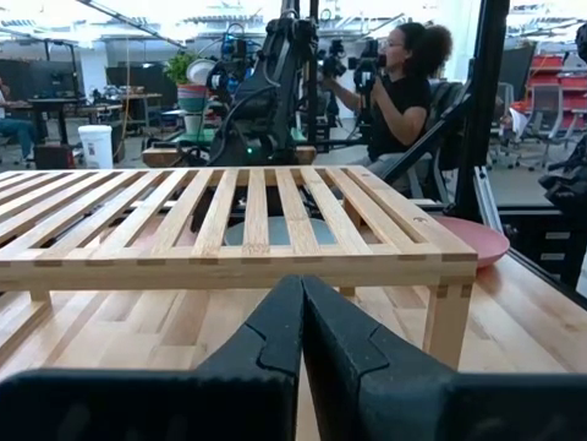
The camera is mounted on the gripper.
Does the gap between the lens and the spot at pixel <93, 380> exceed 2.5 inches? -> No
Determine whether the shelf at pixel <168, 227> is positioned farther from the camera than the spot at pixel <417, 254>. -> Yes
For this image, determine the depth of the spot at pixel <136, 327>. I need it in inches. Just the number. -> 17.1
Depth estimate for the spot at pixel <158, 235>, please. I need it in inches. Just the number. -> 9.2
How far does the camera sit from the spot at pixel <120, 358> in inches? Just the number. -> 15.1
camera-to-spot at pixel <26, 91> minus camera-to-spot at pixel <473, 69> in inches? Just the number. -> 157.3
What is the Euclidean distance between the shelf at pixel <168, 227> and the spot at pixel <136, 327> in inches? Just the number. -> 9.5
